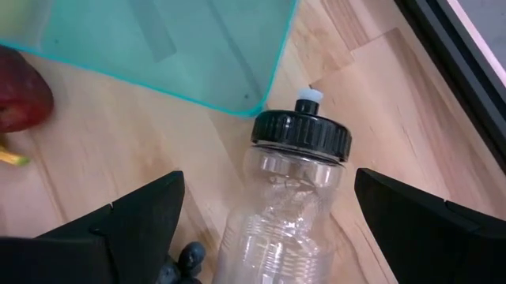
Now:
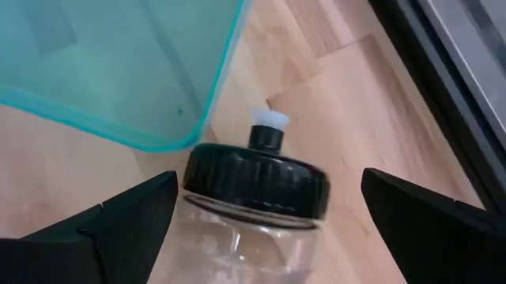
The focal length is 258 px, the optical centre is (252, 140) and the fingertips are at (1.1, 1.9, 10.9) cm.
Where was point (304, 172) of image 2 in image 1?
[331, 125]
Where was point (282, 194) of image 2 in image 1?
[316, 137]
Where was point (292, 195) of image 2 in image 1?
[323, 138]
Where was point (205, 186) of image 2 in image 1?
[267, 135]
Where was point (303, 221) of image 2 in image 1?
[331, 157]
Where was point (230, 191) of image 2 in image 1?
[284, 136]
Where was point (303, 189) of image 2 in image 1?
[330, 136]
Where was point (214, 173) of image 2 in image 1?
[273, 127]
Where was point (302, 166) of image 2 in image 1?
[330, 122]
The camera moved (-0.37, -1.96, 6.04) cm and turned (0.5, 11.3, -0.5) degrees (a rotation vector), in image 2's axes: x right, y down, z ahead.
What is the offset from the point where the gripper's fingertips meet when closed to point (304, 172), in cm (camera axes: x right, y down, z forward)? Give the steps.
Same point in image 1: (331, 125)
Lens distortion: small
Without the rotation = (331, 125) rotated by (-0.5, -11.3, 0.5) degrees = (278, 128)
Disparity in y = 128 - 172 = -44 px
Pixels from centre = 128 - 140 = -12 px
Depth = (focal length × move down - pixels from centre × move ahead) / disparity = (258 × (-1.96) - (-12) × 6.04) / (-44) = (-505.68 - (-72.48)) / (-44) = -433.2 / (-44) = 9.8 cm
Right of the camera = (x - centre x) × depth / focal length = (304 - 252) × 9.8 / 258 = 2.0 cm
Down from the camera = (y - centre y) × depth / focal length = (172 - 140) × 9.8 / 258 = 1.2 cm
From the fingertips = (right, down, depth) - fingertips = (2.0, 1.2, 9.8) - (1.1, 1.9, 10.9) = (0.9, -0.7, -1.1) cm
Is that point where the fingertips would close? yes
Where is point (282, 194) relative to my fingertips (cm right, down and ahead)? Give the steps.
Same point in image 1: (316, 137)
Lens distortion: small
Without the rotation = (316, 137) rotated by (-0.5, -11.3, 0.5) degrees = (264, 140)
Disparity in y = 140 - 194 = -54 px
Pixels from centre = 140 - 140 = 0 px
Depth = (focal length × move down - pixels from centre × move ahead) / disparity = (258 × (-1.96) - 0 × 6.04) / (-54) = (-505.68 - 0) / (-54) = -505.68 / (-54) = 9.4 cm
Right of the camera = (x - centre x) × depth / focal length = (282 - 252) × 9.4 / 258 = 1.1 cm
Down from the camera = (y - centre y) × depth / focal length = (194 - 140) × 9.4 / 258 = 2.0 cm
From the fingertips = (right, down, depth) - fingertips = (1.1, 2.0, 9.4) - (1.1, 1.9, 10.9) = (0.0, 0.1, -1.5) cm
Is that point where the fingertips would close? yes
